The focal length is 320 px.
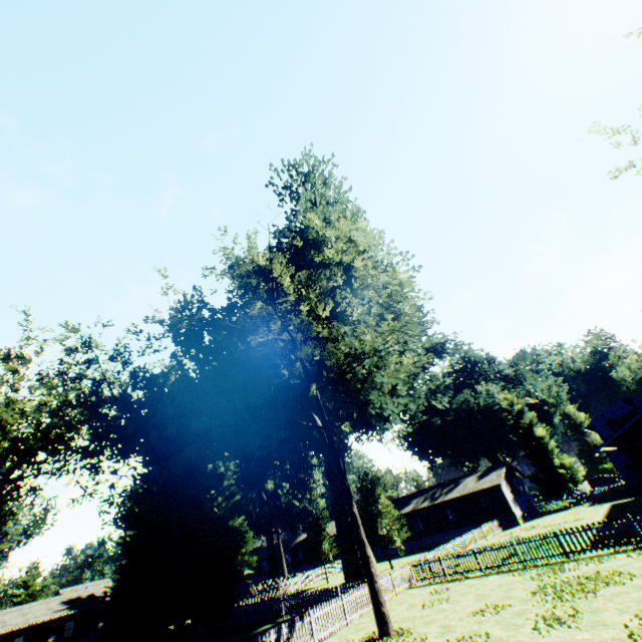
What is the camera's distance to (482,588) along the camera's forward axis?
16609mm

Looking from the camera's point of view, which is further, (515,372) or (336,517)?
(515,372)

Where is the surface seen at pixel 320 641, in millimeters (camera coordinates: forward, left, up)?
(15797, 25, -15772)

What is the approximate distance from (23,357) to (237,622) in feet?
92.3

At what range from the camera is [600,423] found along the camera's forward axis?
153 ft

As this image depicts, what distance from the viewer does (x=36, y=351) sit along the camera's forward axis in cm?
2555

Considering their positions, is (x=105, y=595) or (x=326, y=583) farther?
(x=326, y=583)

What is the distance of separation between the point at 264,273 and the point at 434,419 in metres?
42.0

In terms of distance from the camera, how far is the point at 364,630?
15.5 m

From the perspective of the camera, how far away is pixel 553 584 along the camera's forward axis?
45.4 ft

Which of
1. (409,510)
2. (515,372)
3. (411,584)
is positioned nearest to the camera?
(411,584)

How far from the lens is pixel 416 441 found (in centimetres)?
5866

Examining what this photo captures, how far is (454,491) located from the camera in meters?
42.2

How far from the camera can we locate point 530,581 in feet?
50.5

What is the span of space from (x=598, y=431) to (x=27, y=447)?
225 feet

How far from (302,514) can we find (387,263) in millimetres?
51536

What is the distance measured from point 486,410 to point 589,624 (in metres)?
46.6

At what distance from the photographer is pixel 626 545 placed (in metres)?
16.2

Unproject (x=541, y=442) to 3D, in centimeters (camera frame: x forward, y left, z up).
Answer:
(4494, -3082, -1706)

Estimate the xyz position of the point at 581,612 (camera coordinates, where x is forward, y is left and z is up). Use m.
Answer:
(10.49, -8.51, -9.52)

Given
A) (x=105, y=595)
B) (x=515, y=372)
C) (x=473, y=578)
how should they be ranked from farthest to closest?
1. (x=515, y=372)
2. (x=105, y=595)
3. (x=473, y=578)

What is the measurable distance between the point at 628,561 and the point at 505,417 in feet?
140

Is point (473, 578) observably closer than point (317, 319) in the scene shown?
No
